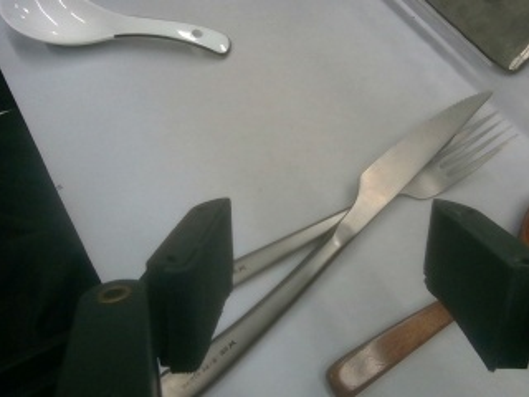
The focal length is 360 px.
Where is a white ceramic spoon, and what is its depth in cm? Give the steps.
Position in the image: (65, 22)
Opposite edges: (4, 19), (214, 30)
Span in pixels = sqrt((214 - 4)^2 + (30 - 19)^2) = 210 px
Real span: about 12.4 cm
Distance from the camera = focal length * real span / span in pixels = 360 * 12.4 / 210 = 21.3 cm
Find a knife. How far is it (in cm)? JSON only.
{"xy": [395, 167], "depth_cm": 19.1}
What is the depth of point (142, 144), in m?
0.203
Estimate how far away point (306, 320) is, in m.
0.171
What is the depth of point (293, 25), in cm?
24.0
